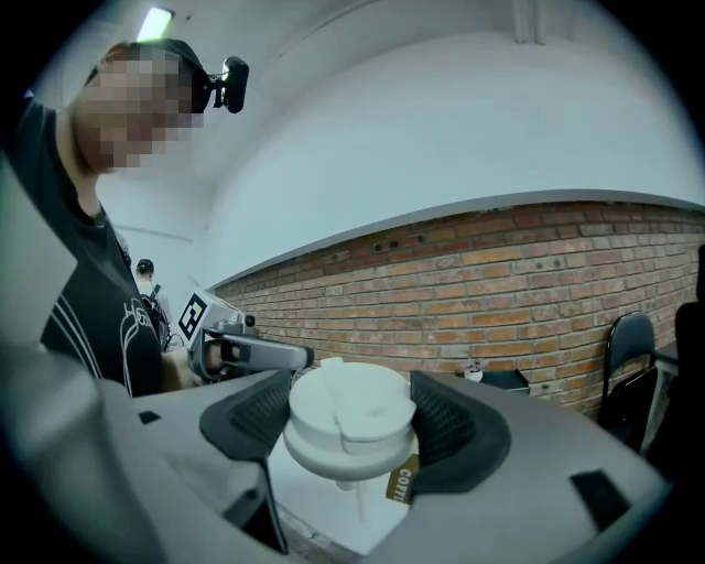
**Question:** Range to point (416, 318)?
A) 232.2cm B) 443.0cm C) 63.8cm D) 121.7cm
**Answer:** C

**Question:** Would you say point (271, 223) lies more than 200cm from where the camera is?
A) No B) Yes
**Answer:** A

**Question:** how much further is point (264, 253) than point (382, 181) from the cam
A) 249.0cm B) 70.7cm C) 132.7cm D) 37.7cm
**Answer:** D

**Question:** For this image, determine the depth of point (455, 321).
A) 56.4cm B) 39.1cm
**Answer:** A

